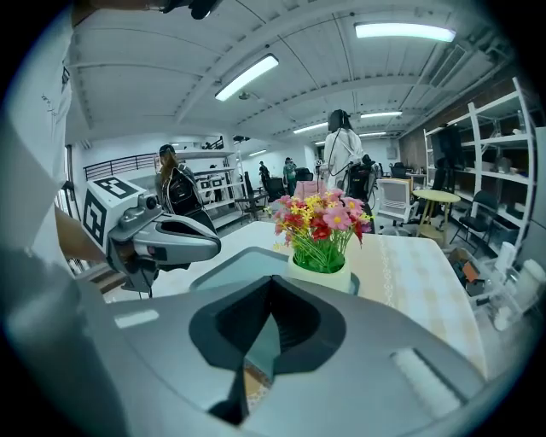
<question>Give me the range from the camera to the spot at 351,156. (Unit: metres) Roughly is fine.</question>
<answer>~0.9 meters</answer>
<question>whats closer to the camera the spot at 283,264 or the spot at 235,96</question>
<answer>the spot at 283,264</answer>
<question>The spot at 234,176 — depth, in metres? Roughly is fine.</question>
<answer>~3.6 meters</answer>
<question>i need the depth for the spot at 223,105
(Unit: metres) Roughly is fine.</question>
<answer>~2.4 meters</answer>
